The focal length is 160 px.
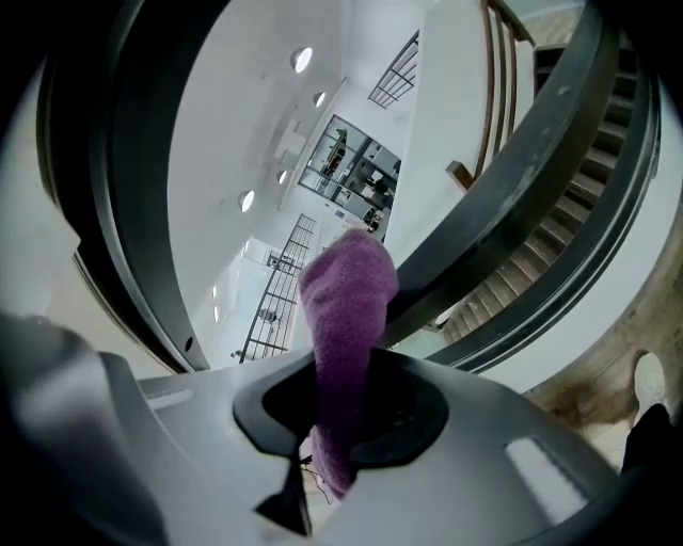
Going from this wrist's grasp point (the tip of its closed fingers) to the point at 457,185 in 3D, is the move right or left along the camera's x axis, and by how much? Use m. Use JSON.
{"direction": "right", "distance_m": 1.141}

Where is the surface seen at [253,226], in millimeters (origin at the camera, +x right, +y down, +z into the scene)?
(-3145, -1342, 4883)

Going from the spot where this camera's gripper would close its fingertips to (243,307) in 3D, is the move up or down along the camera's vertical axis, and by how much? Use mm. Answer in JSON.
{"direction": "down", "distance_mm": 1897}

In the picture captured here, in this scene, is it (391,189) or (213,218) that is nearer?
(213,218)

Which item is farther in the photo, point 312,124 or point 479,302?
point 312,124

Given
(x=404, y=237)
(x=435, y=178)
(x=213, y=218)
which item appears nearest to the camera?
(x=435, y=178)

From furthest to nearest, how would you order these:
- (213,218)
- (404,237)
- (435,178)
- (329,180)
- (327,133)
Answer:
(329,180), (327,133), (213,218), (404,237), (435,178)

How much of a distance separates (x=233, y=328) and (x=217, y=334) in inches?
30.63

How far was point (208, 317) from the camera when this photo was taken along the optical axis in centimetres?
486.8

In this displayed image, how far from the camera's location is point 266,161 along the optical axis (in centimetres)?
479.9

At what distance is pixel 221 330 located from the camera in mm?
6033

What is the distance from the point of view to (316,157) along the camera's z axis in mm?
6098

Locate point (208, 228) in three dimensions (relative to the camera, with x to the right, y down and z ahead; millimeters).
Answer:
(-3347, -915, 3139)

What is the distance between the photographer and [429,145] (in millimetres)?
1165

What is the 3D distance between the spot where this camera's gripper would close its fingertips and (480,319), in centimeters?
285.0

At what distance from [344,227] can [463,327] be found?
21.624ft

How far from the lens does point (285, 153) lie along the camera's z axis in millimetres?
4537

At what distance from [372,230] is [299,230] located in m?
3.553

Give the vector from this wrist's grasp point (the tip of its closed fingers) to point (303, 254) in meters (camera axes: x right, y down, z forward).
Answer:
(-1.539, -0.489, 5.469)

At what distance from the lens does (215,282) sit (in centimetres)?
290.9

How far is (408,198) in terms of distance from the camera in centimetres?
151.7

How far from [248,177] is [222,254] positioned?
2686 mm

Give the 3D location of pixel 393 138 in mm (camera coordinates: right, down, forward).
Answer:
(1854, -5212, 5395)

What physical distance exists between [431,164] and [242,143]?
15.218 feet

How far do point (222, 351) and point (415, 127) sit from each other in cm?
886.4

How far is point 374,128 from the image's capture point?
5.224 metres
